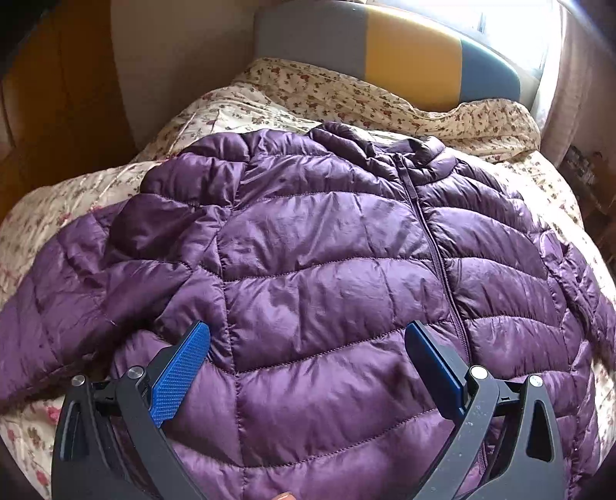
* **range delta the point at (462,250) minus the point at (131,252):** 3.8 cm.
* **depth of the point at (475,207):** 19.9 cm.
* **the point at (385,228) depth:** 17.5 cm.
* **depth at the point at (342,180):** 19.3 cm.
* **the point at (373,154) z-depth:** 22.1 cm.
* **the point at (503,229) camera distance:** 18.4 cm.
